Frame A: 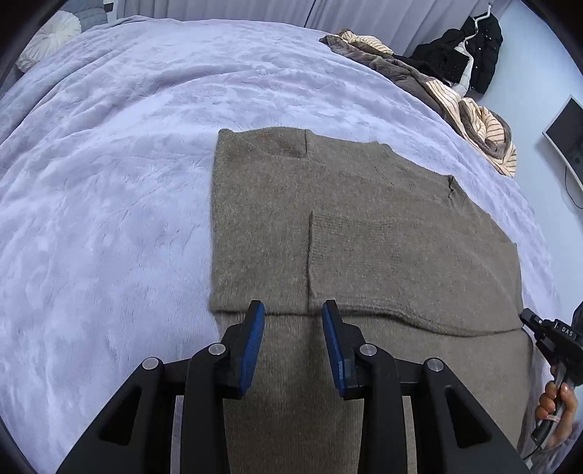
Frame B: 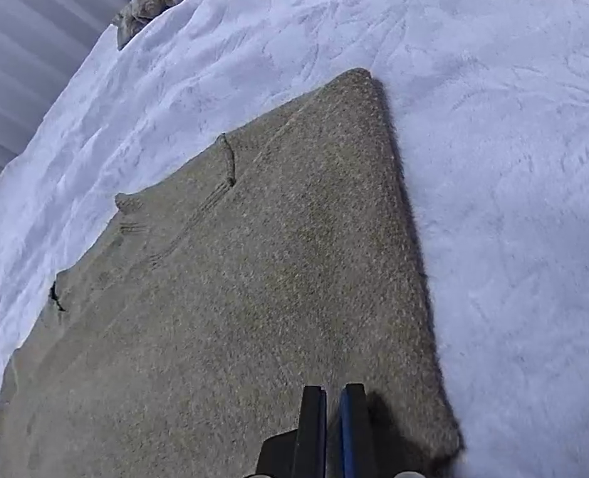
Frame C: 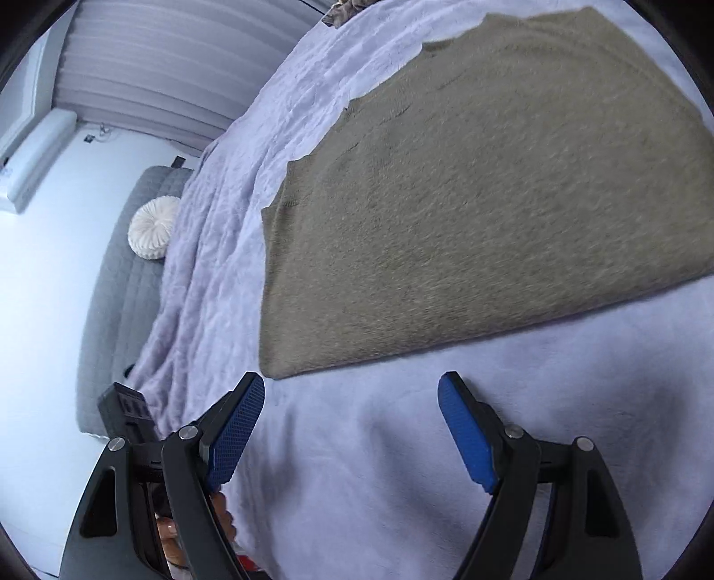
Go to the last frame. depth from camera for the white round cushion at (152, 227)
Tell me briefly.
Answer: 42.1 inches, roughly.
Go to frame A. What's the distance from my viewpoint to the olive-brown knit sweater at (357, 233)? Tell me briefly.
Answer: Roughly 7.0 inches from the viewpoint.
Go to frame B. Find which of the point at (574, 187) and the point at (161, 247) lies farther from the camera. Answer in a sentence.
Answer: The point at (161, 247) is the farther one.
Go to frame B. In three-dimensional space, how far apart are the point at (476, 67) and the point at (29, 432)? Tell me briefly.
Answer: Around 14.8 inches, point to point.
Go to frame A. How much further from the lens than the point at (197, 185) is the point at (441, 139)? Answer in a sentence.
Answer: My estimate is 6.0 inches.
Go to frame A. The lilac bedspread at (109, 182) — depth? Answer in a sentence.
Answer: I'd estimate 5.8 inches.
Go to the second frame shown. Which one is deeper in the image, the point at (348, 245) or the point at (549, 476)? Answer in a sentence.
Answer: I'd go with the point at (348, 245).
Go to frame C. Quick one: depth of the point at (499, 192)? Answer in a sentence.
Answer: The point at (499, 192) sits about 4.4 inches away.
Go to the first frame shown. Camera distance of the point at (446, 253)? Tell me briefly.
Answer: 7.4 inches, roughly.
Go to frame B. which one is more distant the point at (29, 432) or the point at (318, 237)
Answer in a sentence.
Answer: The more distant is the point at (29, 432).
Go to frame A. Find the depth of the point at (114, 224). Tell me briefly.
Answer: Roughly 5.3 inches.
